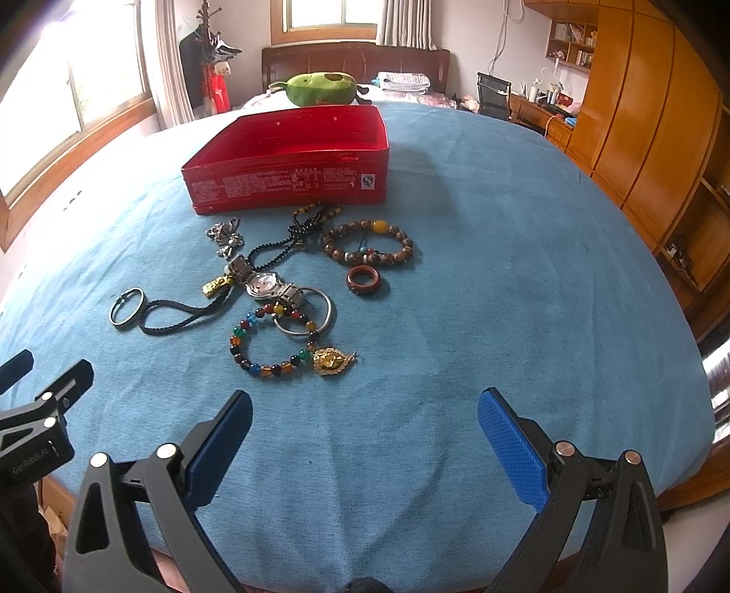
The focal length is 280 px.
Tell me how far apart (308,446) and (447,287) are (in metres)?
0.173

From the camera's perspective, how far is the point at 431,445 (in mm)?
166

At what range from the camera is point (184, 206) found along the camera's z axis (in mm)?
311

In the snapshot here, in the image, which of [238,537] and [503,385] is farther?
[503,385]

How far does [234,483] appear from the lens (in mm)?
143

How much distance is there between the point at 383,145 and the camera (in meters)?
0.309

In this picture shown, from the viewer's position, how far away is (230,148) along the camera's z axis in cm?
36.5

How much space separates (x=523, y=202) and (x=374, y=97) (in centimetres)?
207.6

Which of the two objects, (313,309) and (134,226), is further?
(134,226)

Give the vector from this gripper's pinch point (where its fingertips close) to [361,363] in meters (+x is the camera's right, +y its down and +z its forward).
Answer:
(-0.003, 0.000, 0.070)

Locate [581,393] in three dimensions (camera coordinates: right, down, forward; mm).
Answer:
(189, 72, 184)

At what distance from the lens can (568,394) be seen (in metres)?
0.185

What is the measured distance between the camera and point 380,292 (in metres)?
0.235

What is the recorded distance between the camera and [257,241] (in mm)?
266

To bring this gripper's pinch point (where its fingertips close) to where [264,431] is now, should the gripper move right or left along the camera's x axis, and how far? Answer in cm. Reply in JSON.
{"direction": "left", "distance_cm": 6.7}

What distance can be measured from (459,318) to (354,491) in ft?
0.509

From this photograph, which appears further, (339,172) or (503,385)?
(339,172)

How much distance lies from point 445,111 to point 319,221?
0.651 metres

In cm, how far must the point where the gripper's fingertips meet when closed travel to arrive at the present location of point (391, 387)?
6.5

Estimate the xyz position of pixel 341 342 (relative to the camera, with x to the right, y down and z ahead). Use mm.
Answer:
(-17, 23, 207)

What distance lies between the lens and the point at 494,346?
0.210 m

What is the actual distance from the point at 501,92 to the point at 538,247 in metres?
2.114

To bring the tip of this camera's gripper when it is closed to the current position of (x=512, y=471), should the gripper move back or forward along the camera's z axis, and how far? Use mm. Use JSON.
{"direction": "back", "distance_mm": 56}

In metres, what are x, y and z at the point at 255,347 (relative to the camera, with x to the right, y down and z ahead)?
(-0.083, 0.027, 0.202)

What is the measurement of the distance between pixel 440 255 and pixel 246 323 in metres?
0.187

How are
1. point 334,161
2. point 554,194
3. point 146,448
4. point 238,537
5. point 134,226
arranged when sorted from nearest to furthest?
point 238,537, point 146,448, point 334,161, point 134,226, point 554,194

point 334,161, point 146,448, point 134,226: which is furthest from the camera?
point 134,226
